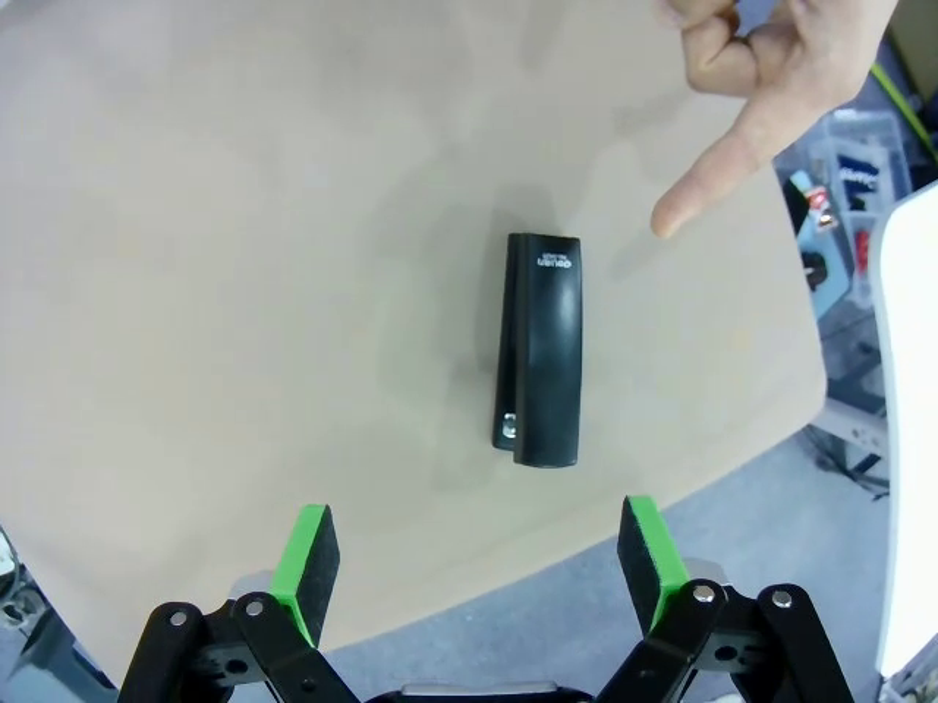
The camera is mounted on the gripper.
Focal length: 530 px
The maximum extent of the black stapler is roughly 0.109 m.
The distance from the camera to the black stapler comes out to 0.242 m.
